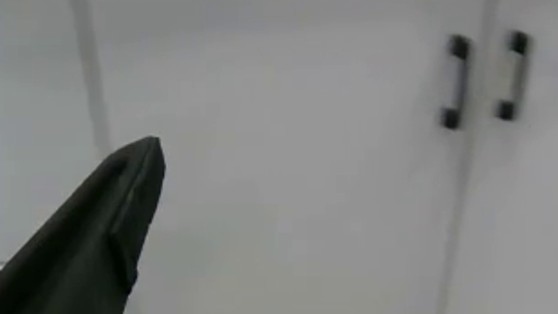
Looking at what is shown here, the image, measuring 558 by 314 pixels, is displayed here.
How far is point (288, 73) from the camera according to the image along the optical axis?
0.539 metres

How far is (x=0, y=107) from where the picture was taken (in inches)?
18.01

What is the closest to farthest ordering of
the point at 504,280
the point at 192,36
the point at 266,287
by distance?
the point at 192,36
the point at 266,287
the point at 504,280

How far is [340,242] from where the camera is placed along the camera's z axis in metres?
0.655

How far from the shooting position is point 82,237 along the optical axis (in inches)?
4.15

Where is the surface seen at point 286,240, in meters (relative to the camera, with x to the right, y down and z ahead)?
(0.008, 0.088, 0.620)

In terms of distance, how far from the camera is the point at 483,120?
0.677 m

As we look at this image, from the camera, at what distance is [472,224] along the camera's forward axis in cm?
74.7

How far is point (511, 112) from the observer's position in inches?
26.03

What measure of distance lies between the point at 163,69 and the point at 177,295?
0.748 feet

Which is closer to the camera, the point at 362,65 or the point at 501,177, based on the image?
the point at 362,65

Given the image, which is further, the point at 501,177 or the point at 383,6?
the point at 501,177

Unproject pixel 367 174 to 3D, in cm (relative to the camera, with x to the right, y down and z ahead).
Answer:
(9.6, 1.8, 63.1)

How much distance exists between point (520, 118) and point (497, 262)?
224mm

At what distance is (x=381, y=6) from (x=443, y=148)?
198 mm

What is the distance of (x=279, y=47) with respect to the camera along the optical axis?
525mm

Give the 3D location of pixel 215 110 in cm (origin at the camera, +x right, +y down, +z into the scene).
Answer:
(-5.4, -4.0, 52.6)

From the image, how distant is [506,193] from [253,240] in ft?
1.180

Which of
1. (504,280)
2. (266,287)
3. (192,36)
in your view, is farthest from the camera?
(504,280)

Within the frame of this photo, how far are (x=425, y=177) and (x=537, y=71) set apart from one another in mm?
189

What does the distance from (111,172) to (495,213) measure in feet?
2.356

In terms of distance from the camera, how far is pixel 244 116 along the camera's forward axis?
21.25 inches
